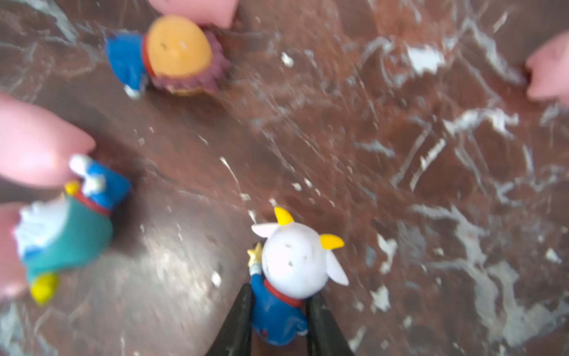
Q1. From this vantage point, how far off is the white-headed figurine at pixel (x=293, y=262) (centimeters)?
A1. 7.1 cm or so.

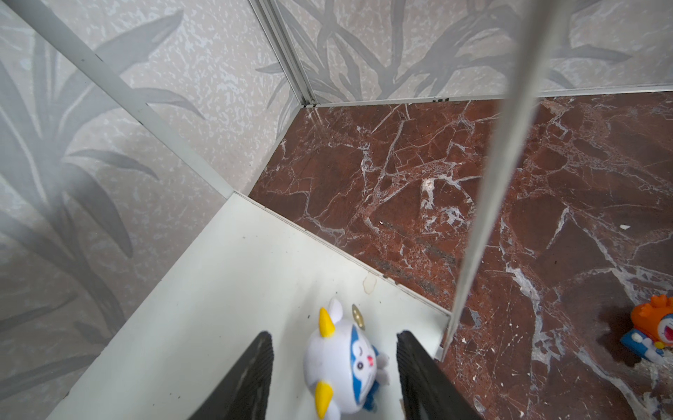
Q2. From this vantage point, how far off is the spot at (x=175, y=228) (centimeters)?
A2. 40.7 cm or so.

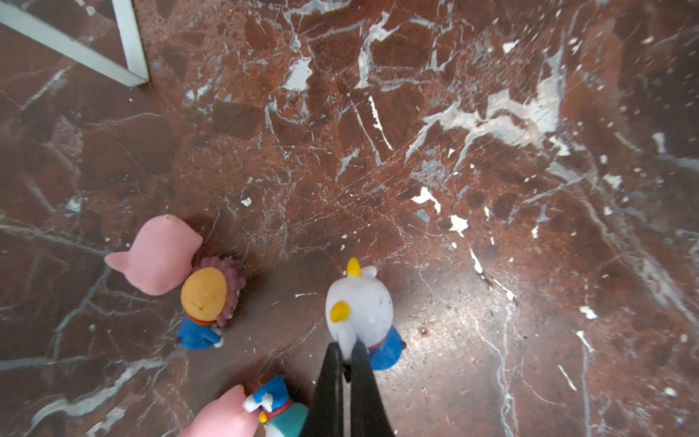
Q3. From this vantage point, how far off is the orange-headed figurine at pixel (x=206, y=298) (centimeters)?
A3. 13.0 cm or so.

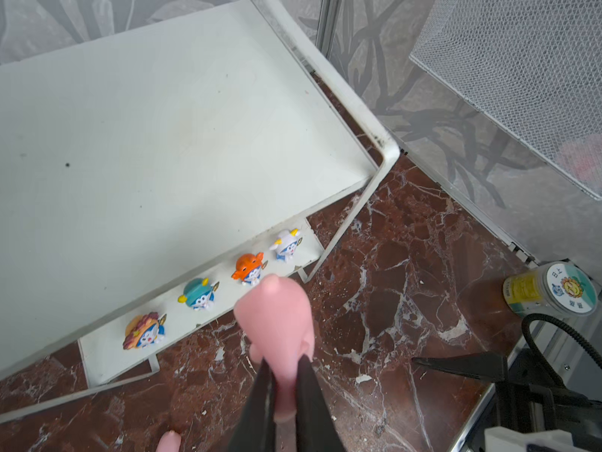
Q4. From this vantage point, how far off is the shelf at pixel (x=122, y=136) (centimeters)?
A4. 16.1 cm or so.

